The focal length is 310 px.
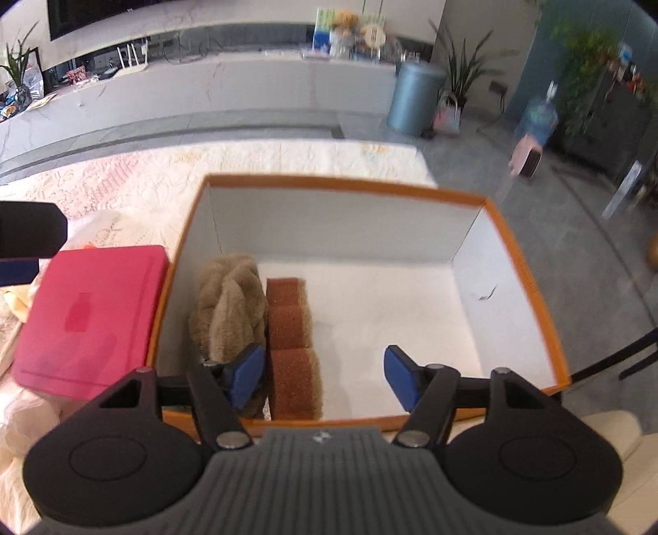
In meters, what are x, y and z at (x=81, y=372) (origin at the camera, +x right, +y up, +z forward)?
(-0.139, -0.054, 0.126)

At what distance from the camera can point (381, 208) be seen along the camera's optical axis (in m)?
0.28

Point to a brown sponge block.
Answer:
[291, 342]

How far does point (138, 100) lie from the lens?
121.8 cm

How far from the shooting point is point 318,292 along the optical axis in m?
0.31

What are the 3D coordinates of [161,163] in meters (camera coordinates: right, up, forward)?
(-0.269, 0.183, 0.427)

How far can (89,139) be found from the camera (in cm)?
122.4

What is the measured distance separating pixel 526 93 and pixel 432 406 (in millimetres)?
2437

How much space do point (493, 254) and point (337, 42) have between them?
1.55m

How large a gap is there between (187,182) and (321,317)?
0.938ft

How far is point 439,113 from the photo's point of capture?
4.591 feet

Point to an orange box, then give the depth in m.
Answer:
(341, 183), 0.258 m

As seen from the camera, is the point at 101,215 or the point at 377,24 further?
the point at 377,24

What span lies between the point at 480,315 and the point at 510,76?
2.13 meters

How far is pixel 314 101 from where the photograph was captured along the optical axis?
143.3 centimetres

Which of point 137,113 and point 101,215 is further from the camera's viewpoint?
point 137,113

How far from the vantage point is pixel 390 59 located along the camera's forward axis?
4.448 ft

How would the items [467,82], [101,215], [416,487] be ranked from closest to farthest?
[416,487] < [101,215] < [467,82]

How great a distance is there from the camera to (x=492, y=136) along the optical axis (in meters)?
1.66
